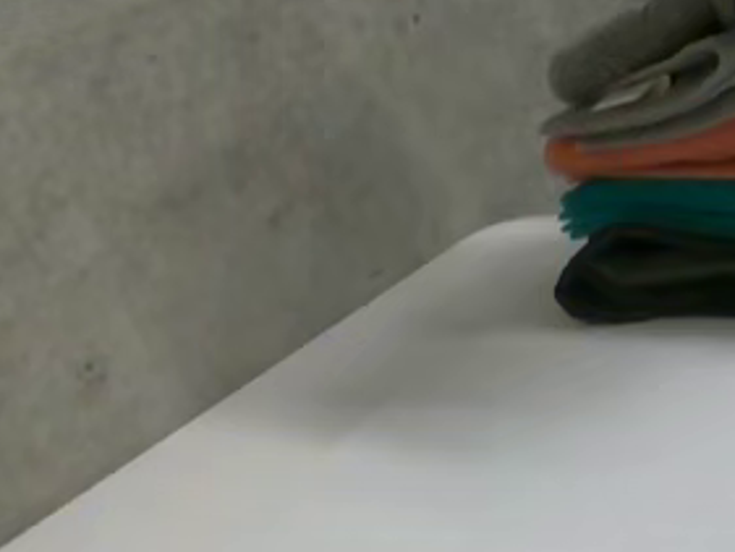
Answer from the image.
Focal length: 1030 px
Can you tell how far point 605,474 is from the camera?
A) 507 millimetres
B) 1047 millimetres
A
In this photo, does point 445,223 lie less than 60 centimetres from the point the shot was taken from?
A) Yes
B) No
B
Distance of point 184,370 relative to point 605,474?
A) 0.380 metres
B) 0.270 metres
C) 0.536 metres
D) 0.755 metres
A
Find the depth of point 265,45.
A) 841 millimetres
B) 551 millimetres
A
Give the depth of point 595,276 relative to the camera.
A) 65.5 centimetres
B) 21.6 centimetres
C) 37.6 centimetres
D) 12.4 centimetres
A
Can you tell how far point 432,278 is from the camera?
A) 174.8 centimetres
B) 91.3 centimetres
B
